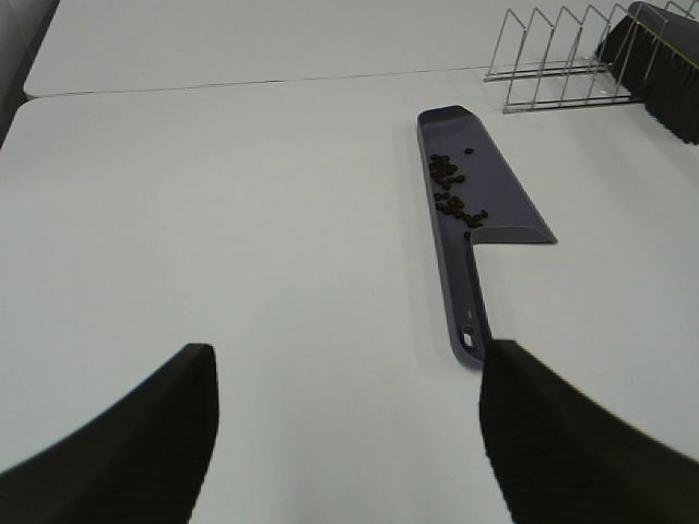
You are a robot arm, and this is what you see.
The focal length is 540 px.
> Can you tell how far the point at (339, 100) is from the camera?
The depth is 68.0 centimeters.
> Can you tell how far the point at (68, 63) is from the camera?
The depth is 72.7 centimeters.
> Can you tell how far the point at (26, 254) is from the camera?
The depth is 50.2 centimeters.
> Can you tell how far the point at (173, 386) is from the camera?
The depth is 9.6 centimeters.
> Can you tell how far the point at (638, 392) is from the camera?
The depth is 40.9 centimeters.
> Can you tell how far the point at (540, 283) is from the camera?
The depth is 48.6 centimeters.
